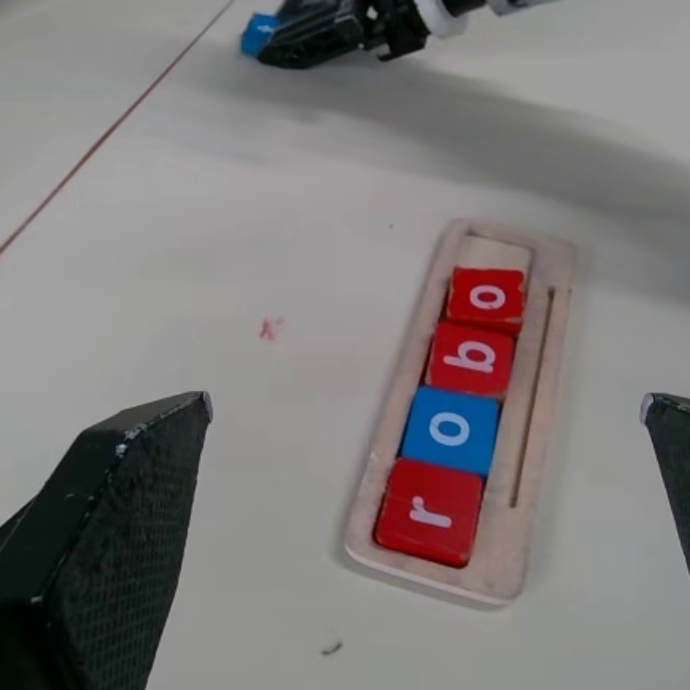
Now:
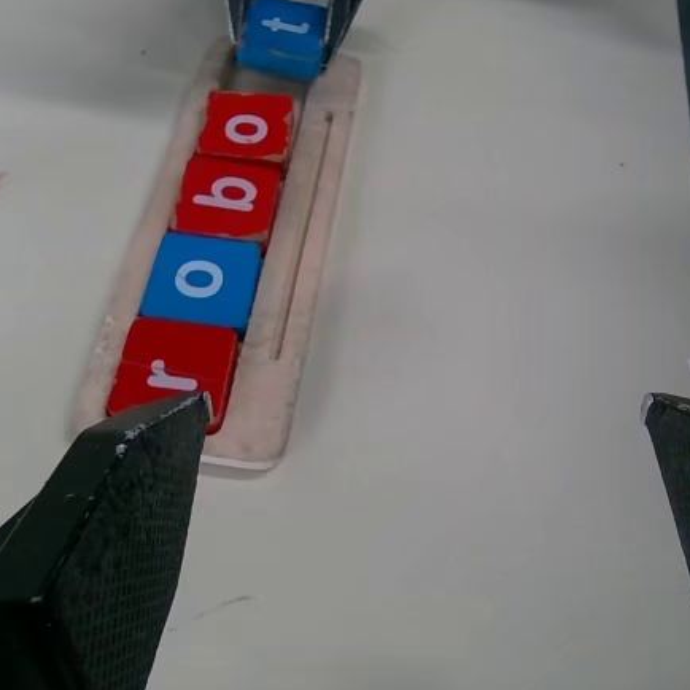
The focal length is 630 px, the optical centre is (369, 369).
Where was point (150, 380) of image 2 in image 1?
[411, 514]
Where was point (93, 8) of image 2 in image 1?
[354, 190]
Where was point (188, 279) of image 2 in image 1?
[440, 428]
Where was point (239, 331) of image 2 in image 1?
[483, 478]
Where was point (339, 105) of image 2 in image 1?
[559, 283]
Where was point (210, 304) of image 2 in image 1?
[459, 452]
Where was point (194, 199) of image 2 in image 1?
[444, 359]
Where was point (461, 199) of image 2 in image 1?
[670, 374]
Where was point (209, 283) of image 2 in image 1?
[457, 433]
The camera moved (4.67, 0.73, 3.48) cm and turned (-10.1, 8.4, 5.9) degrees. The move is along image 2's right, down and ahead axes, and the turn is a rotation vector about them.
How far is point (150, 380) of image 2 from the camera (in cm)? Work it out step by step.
In image 1: (411, 514)
Lens distortion: small
Corrected for the turn = (411, 514) rotated by (10.1, -8.4, -5.9) degrees = (327, 400)
Shift in x = 327 − 150 = 177 px
Pixels from centre = 327 − 369 = -42 px
Depth = (focal length × move right − pixels from centre × move ahead) ÷ shift = (630 × 4.67 − (-42) × 3.48) ÷ 177 = (2942.1 − (-146.16)) ÷ 177 = 3088.26 ÷ 177 = 17.4 cm
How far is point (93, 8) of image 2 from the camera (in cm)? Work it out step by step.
In image 1: (354, 190)
Lens distortion: too large to triangulate
Depth by eye ≈ 23.9 cm
